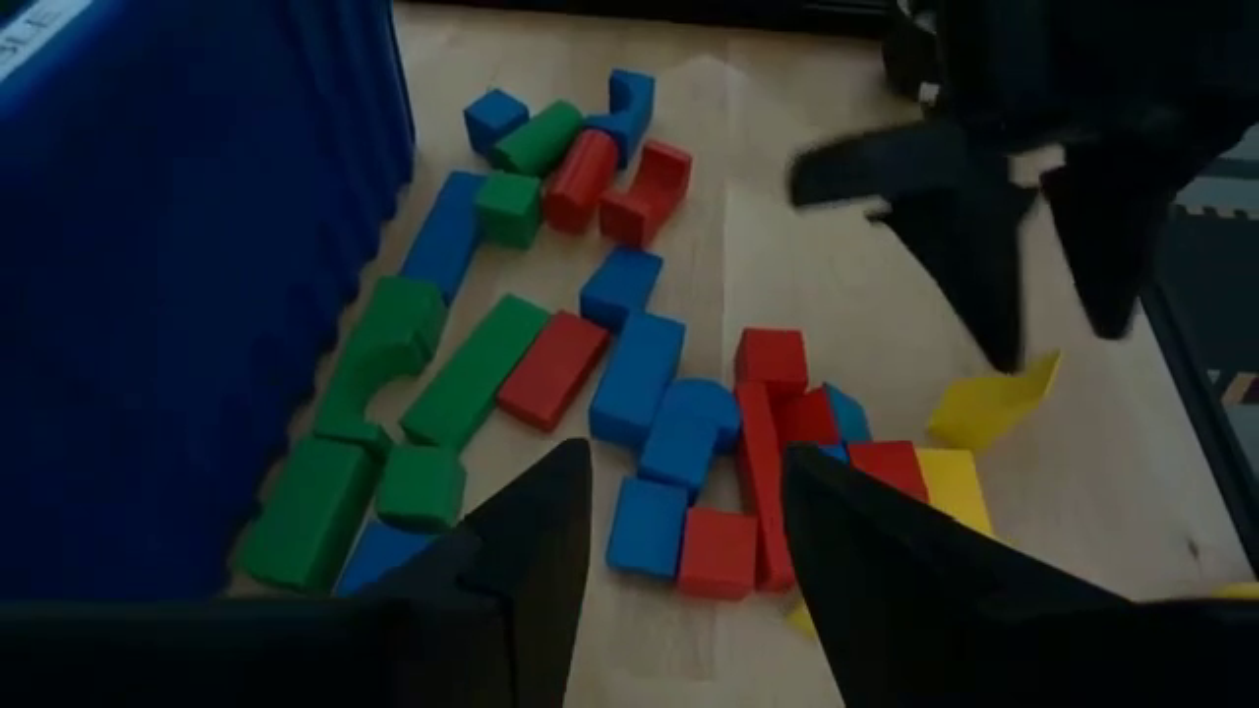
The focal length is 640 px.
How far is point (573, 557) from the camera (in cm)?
8.6
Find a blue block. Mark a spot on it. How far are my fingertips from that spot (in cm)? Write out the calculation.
Where the fingertips would meet: pixel (693, 470), depth ≈ 11.0 cm
Blue block: pixel (644, 541), depth ≈ 26.7 cm
Ahead = object depth − fingertip depth = 26.7 − 11.0 = 15.7 cm
Right of the fingertips ≈ -0.6 cm
Down from the fingertips ≈ 5.8 cm
Straight-line distance = √(ahead² + right² + down²) = √(15.7² + (-0.6)² + 5.8²) = 16.7 cm
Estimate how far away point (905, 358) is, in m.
0.35
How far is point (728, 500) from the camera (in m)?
0.30
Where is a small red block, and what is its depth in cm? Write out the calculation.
Position in the image: (719, 541)
Edge pixels: (713, 599), (725, 513)
Size in the image = √((725 − 713)² + (599 − 513)²) = 87 px
Actual size ≈ 3.5 cm
Distance from the camera = focal length × actual size ÷ size in the image = 640 × 3.5 ÷ 87 = 25.7 cm
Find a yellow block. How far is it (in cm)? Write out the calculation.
Position in the image: (990, 402)
Edge pixels: (938, 439), (1048, 354)
Size in the image = √((1048 − 938)² + (439 − 354)²) = 139 px
Actual size ≈ 6.4 cm
Distance from the camera = focal length × actual size ÷ size in the image = 640 × 6.4 ÷ 139 = 29.5 cm
